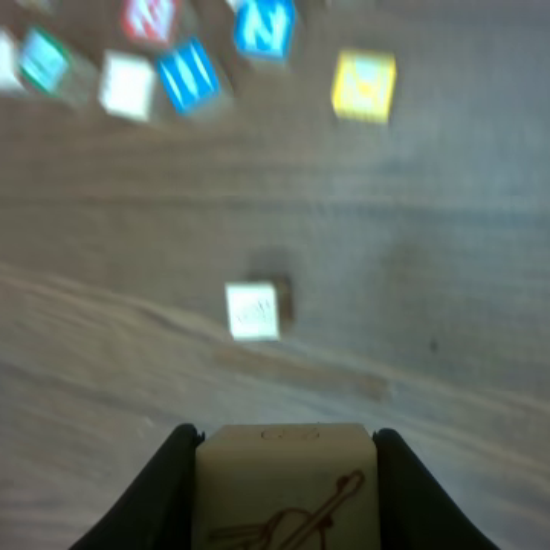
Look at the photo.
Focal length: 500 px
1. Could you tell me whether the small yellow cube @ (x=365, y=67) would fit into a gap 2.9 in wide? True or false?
true
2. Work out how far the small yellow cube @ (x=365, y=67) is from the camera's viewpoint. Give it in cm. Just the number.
26.4
